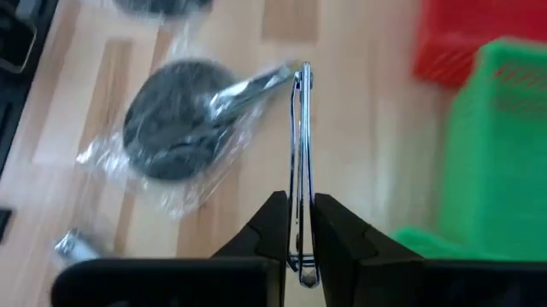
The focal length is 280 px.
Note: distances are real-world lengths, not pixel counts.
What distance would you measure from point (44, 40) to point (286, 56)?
0.208m

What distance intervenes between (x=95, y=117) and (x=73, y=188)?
0.185 feet

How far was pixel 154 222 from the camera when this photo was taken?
19.0 cm

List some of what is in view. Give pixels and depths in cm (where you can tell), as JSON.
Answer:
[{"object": "bagged disc", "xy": [175, 128], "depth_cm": 19.1}, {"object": "thin silvery tube", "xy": [301, 128]}]

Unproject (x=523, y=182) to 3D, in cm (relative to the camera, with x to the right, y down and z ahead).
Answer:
(16.6, 1.8, 18.3)

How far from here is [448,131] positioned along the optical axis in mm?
196

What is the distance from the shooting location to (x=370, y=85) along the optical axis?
0.684ft

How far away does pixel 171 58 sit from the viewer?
8.82 inches

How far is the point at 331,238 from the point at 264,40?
189 mm

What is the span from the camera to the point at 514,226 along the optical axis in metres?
0.176

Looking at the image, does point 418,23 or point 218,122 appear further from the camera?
point 418,23

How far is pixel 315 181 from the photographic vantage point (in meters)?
0.192

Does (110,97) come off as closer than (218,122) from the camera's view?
No

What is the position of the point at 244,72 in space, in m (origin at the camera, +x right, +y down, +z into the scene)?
(-0.023, -0.064, 0.217)

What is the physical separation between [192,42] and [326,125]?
13.0 centimetres

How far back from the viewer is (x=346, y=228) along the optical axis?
0.240 ft

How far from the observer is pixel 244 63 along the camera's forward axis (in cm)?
21.9

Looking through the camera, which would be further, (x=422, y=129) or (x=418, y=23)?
(x=418, y=23)
